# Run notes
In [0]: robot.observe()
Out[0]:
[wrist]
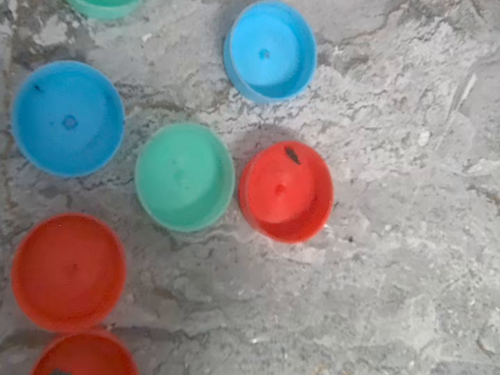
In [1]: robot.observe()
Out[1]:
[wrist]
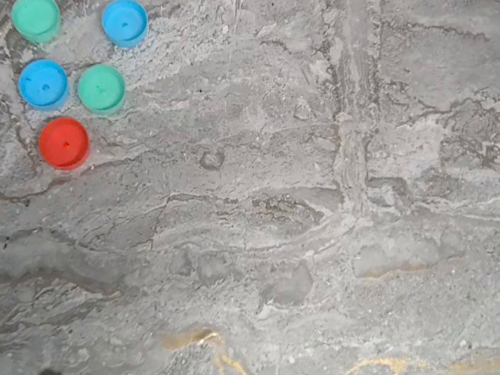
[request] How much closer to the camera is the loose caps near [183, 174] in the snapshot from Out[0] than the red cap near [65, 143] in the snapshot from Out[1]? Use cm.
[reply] 12.7 centimetres.
